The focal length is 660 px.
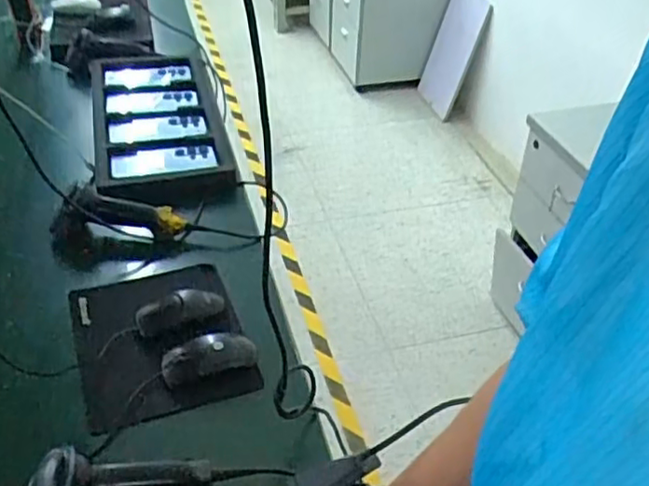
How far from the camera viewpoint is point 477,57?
2583mm

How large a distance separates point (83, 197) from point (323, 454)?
488 millimetres

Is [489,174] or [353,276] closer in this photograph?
[353,276]

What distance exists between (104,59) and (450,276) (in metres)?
1.155

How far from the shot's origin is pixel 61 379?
0.731 meters

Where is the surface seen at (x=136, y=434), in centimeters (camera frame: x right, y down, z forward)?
(-20.2, 20.6, 70.5)

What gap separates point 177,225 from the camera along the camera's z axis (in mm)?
948

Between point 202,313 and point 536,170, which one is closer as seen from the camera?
point 202,313

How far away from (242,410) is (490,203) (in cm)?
171.3

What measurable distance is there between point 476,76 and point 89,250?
203.3 centimetres

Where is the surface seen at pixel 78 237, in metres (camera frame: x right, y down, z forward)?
(-0.345, -0.007, 0.922)

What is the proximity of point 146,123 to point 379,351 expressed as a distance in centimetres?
88.0

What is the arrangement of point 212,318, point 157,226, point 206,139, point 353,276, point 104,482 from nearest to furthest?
point 104,482
point 212,318
point 157,226
point 206,139
point 353,276

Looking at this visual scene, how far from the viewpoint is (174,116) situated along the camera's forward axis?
1176 millimetres

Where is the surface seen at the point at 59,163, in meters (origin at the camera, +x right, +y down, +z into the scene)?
(-0.418, -0.126, 1.034)

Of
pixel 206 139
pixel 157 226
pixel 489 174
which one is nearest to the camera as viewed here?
pixel 157 226

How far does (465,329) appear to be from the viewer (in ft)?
5.931

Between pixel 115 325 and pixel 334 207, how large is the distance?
139.0cm

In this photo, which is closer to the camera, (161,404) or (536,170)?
(161,404)

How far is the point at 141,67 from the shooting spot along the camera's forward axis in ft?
4.240

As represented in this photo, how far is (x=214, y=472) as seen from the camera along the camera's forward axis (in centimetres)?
64.9

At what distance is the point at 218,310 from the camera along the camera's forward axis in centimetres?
82.6

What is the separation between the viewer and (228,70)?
277.3 cm
